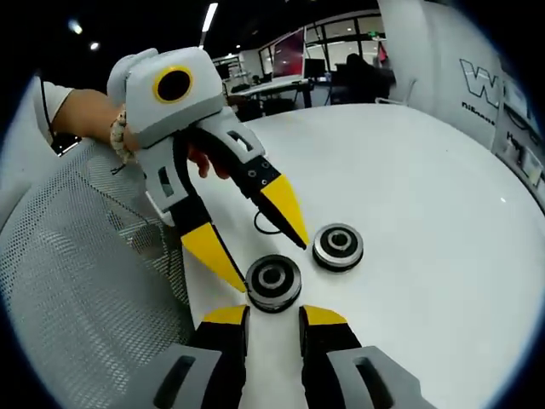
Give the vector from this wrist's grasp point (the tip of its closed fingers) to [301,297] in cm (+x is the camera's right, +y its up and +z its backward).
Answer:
(1.7, -0.1, -0.5)

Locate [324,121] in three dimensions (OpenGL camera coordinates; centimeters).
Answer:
(13.2, 25.8, -42.6)

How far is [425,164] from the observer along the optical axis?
234mm

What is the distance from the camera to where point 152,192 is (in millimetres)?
101

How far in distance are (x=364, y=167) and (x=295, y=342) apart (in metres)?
0.245

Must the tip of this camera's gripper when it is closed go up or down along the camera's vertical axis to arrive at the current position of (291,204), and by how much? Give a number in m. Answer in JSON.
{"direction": "up", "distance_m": 0.070}

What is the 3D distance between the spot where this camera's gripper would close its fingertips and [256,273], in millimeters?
27

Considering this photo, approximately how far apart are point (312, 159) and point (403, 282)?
8.68 inches

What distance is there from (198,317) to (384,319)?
0.150 meters

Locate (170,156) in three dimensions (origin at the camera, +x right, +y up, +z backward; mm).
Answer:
(-74, 43, -108)

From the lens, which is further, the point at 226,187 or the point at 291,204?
the point at 226,187

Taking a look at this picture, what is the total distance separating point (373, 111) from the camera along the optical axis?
1.670 feet

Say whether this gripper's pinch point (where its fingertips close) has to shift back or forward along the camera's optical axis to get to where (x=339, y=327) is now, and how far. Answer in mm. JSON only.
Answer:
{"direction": "back", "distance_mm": 54}

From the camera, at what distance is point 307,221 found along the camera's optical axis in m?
0.184

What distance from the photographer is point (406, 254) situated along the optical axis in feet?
0.445

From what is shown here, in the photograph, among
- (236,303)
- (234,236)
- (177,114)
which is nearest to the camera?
(177,114)

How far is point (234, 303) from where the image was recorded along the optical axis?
13.4 centimetres

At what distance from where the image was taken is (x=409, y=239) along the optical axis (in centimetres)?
14.6

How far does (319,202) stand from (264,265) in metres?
0.104

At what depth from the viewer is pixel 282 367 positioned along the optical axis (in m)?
0.093

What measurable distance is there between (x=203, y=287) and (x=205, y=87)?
0.163 meters

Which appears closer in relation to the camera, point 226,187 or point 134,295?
point 134,295

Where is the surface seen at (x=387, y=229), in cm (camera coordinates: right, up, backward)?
(11.6, -1.3, -16.0)

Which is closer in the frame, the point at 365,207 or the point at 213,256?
the point at 213,256

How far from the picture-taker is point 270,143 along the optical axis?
34.6cm

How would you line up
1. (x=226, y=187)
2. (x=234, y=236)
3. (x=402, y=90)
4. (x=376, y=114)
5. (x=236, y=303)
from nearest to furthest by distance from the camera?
(x=236, y=303), (x=234, y=236), (x=226, y=187), (x=376, y=114), (x=402, y=90)

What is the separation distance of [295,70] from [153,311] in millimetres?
765
